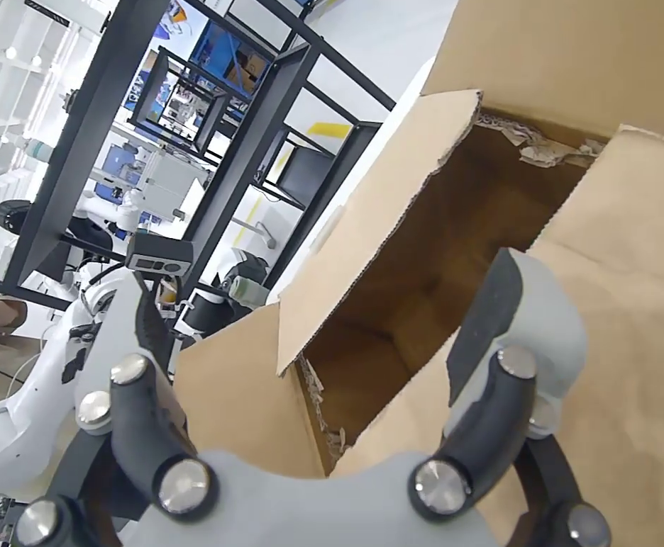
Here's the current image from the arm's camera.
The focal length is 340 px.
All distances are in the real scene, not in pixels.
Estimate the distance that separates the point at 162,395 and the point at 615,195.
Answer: It comes to 18 centimetres.
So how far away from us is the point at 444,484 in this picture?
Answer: Somewhere near 6 centimetres.
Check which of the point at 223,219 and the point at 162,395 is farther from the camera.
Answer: Probably the point at 223,219.
